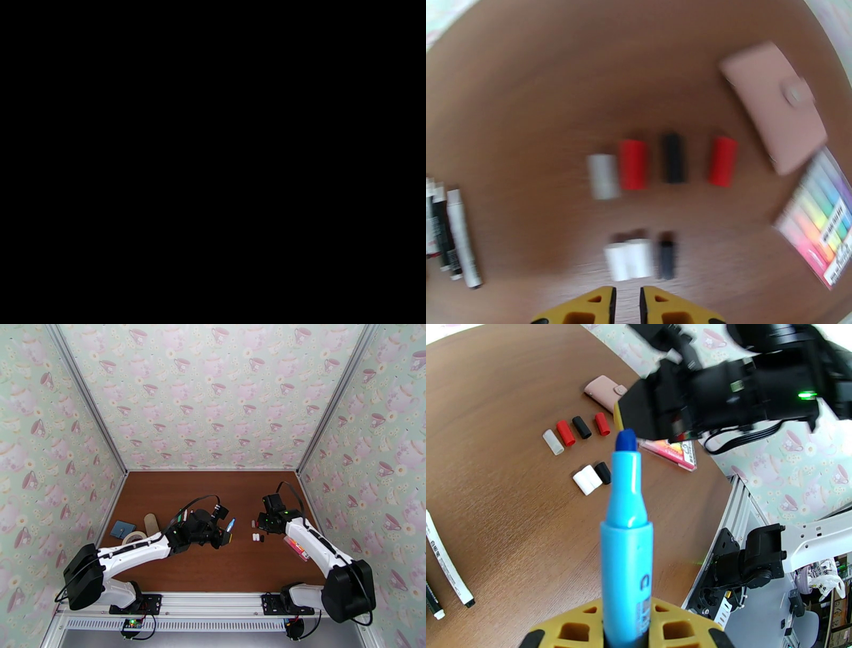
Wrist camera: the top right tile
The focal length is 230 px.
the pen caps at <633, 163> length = 3.8 centimeters
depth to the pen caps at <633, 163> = 17.6 centimeters
